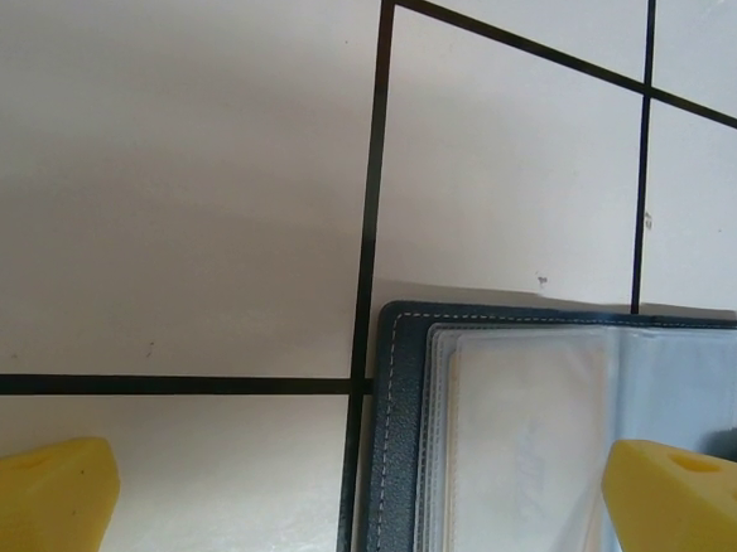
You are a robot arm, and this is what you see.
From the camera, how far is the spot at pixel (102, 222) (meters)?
approximately 0.098 meters
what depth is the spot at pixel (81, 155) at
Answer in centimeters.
approximately 9.7 centimeters
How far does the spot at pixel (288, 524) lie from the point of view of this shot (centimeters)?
approximately 11.5 centimeters
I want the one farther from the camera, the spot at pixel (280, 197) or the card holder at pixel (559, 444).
the card holder at pixel (559, 444)
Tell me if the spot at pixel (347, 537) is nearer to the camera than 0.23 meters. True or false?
true
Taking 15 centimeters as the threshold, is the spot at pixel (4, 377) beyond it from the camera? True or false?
false
